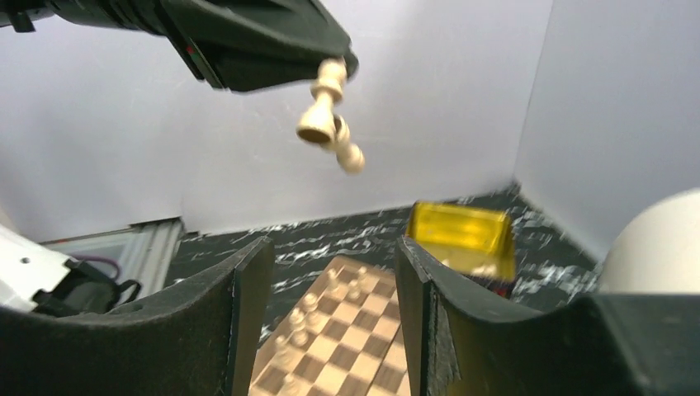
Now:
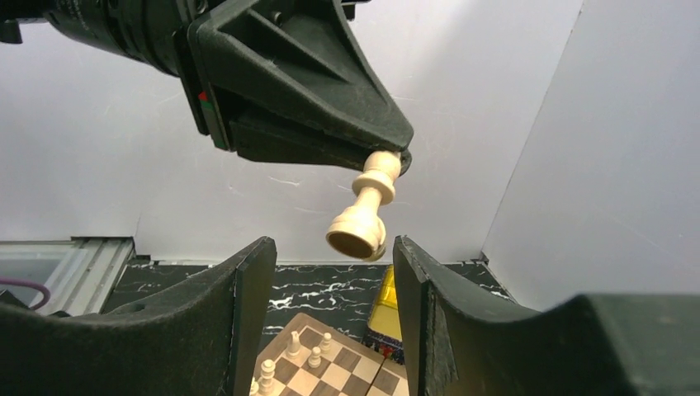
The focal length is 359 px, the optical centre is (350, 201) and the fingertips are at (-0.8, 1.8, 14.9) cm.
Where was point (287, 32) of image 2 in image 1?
out of view
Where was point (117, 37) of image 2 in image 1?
[110, 12]
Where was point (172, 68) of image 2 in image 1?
[160, 29]
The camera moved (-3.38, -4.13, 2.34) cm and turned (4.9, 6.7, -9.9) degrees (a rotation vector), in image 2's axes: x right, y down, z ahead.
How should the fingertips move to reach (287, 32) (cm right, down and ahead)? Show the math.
Match in image 1: out of view, so can't triangulate
Depth by eye ≈ 14.9 cm
Right of the camera = (x − centre x) × depth / focal length = (287 − 350) × 14.9 / 359 = -2.6 cm
Down from the camera = (y − centre y) × depth / focal length = (32 − 201) × 14.9 / 359 = -7.0 cm
Offset = (right, down, depth) − fingertips = (-2.6, -7.0, 14.9) − (-0.8, 1.8, 14.9) = (-1.8, -8.8, 0.0) cm
Between the fingers? no
